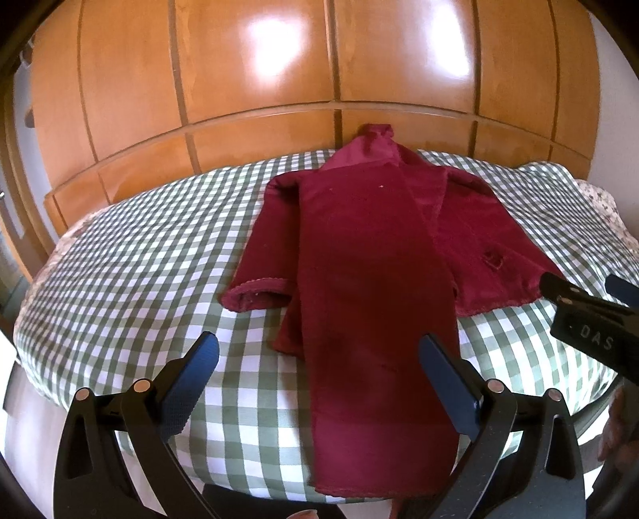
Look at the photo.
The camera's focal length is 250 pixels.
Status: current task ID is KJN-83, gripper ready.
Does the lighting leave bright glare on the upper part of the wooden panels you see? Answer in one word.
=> Yes
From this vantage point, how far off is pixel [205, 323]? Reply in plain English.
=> The distance from the camera to pixel [205, 323] is 23.1 centimetres.
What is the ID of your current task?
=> My current task ID is KJN-83.
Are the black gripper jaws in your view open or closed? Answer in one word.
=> Open
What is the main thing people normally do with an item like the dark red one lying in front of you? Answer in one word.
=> Wear
